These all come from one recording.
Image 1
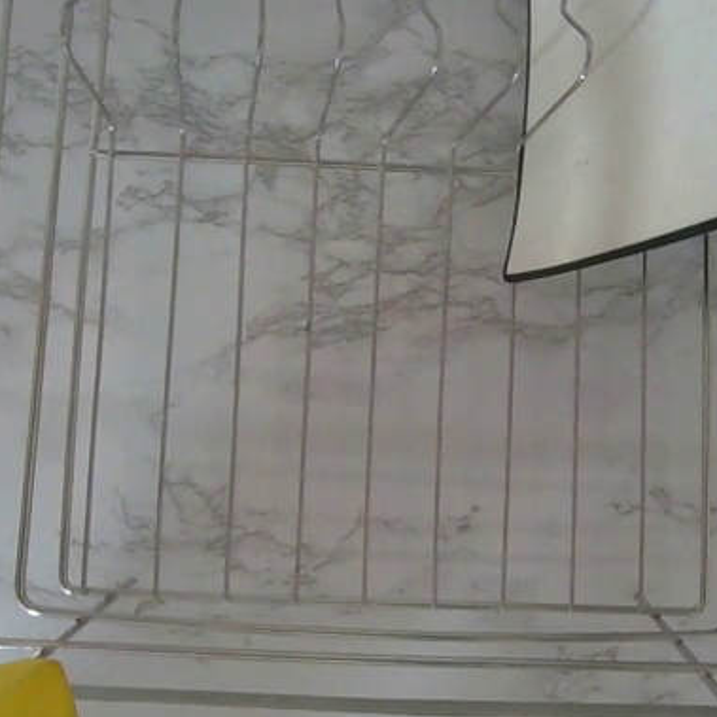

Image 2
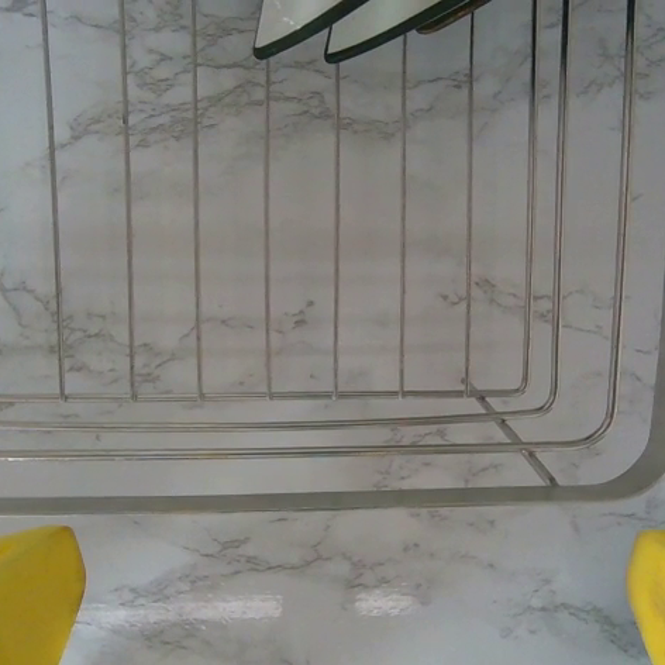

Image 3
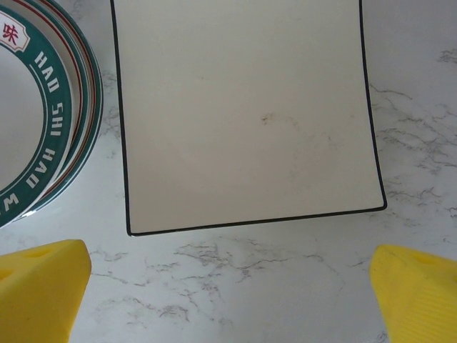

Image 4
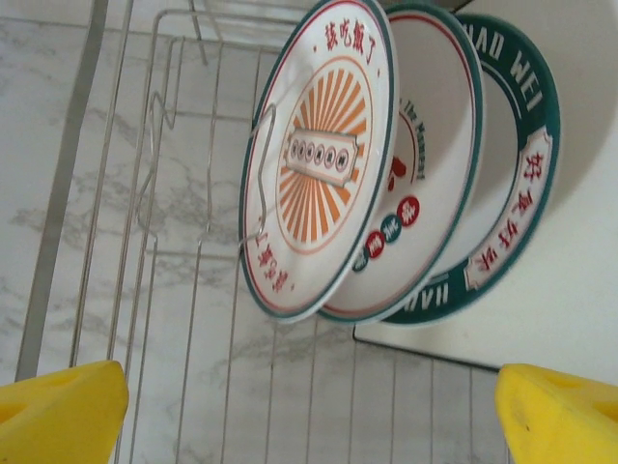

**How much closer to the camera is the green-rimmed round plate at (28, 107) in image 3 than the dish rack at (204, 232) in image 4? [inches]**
3.5 inches

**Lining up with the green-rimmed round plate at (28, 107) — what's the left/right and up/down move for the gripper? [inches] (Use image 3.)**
6.2 inches to the left, 0.4 inches up

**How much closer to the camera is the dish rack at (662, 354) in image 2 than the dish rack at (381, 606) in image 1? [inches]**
6.5 inches

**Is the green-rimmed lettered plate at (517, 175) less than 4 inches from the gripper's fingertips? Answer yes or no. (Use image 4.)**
no

